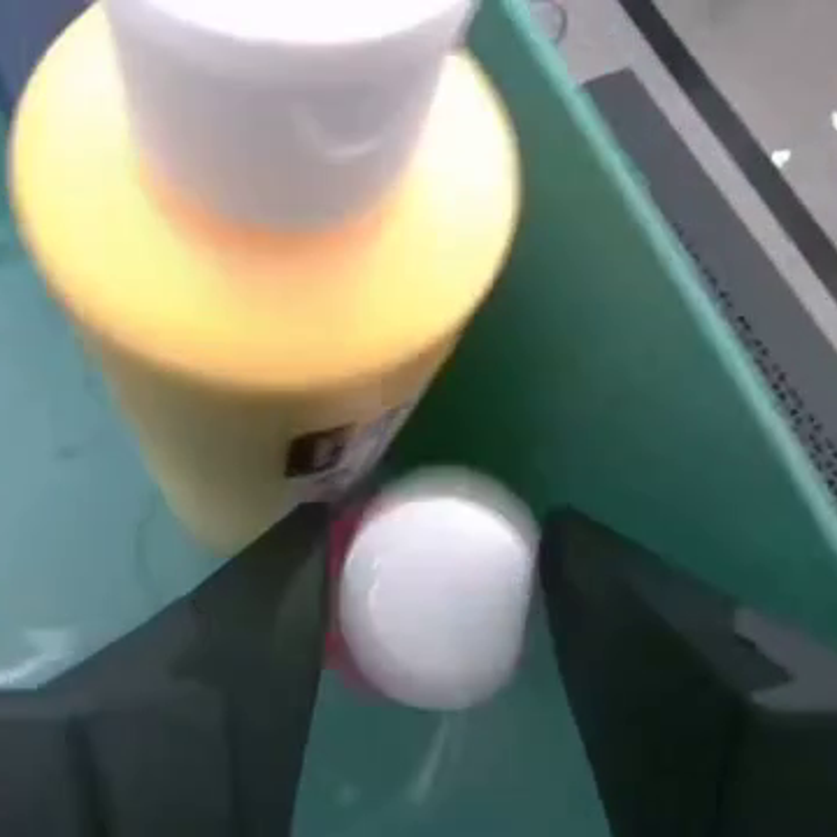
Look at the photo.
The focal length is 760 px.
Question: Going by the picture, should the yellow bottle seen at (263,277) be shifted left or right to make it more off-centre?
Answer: Left.

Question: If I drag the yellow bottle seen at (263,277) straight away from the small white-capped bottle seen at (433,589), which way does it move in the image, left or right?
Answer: Left.

